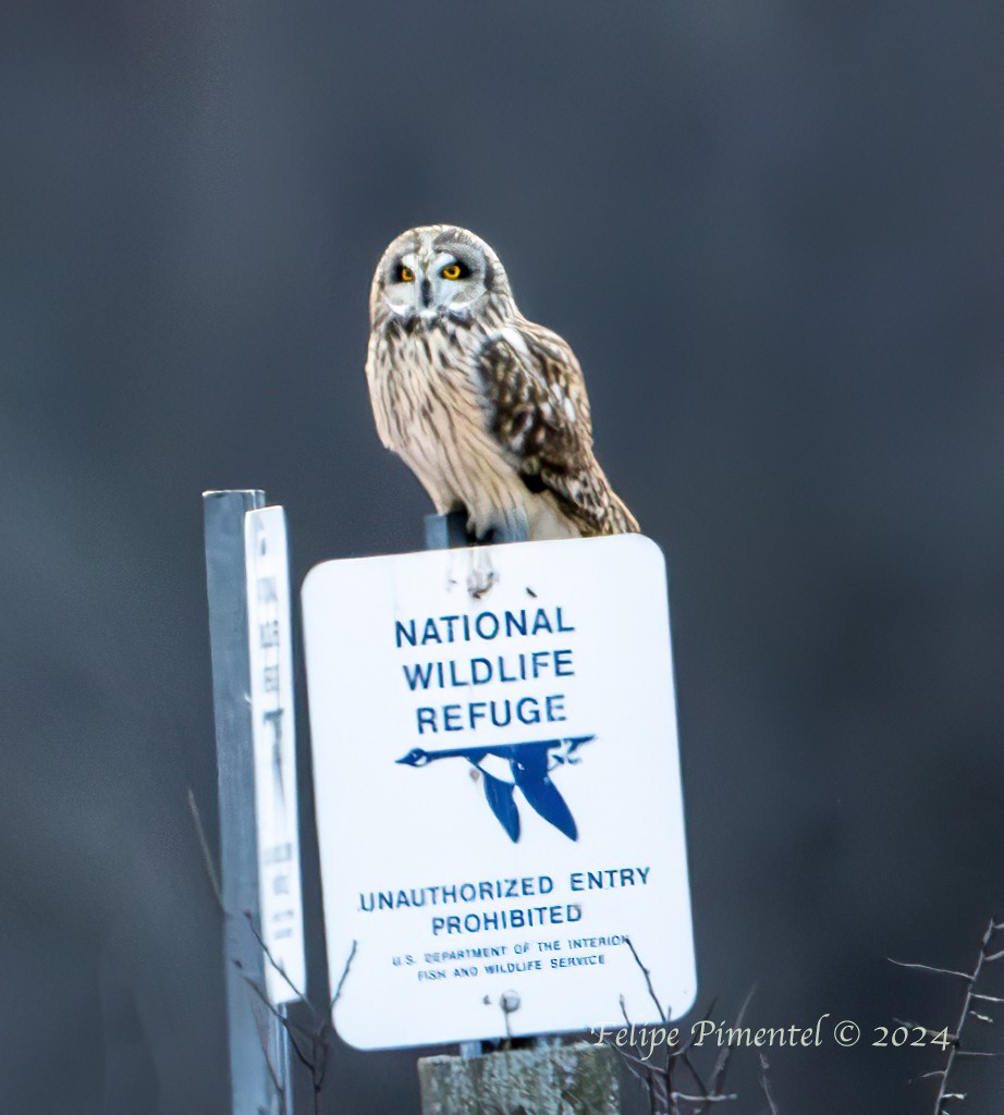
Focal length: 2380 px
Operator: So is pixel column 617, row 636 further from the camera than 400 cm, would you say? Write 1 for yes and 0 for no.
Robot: 0
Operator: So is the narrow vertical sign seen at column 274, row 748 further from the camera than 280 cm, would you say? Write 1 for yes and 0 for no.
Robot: 0
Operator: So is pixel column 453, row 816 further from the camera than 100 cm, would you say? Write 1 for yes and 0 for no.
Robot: 1
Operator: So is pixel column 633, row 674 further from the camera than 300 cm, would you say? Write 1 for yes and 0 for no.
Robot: 0
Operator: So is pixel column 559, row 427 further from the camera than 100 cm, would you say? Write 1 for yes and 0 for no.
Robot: 1
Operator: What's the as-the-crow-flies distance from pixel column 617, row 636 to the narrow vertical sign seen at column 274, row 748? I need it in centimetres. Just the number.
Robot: 24.0
